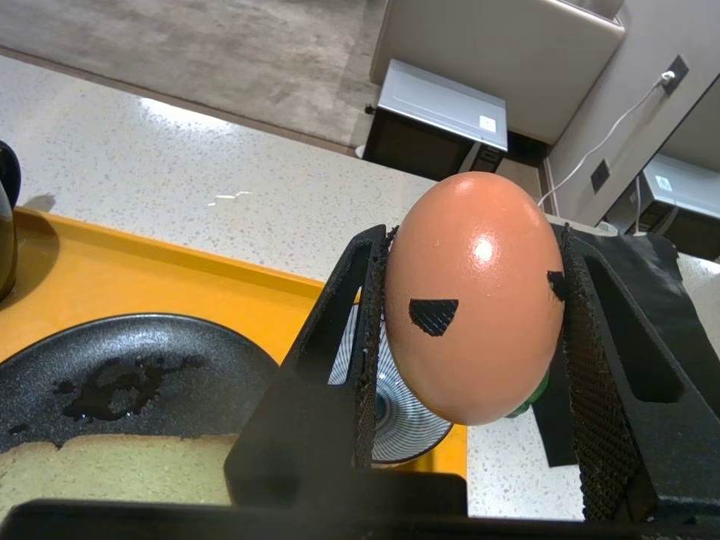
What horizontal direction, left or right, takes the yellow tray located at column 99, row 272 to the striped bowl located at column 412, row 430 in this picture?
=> Right
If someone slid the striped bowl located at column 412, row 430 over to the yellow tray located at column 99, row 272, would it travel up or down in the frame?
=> Up
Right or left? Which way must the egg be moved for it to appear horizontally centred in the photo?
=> Left
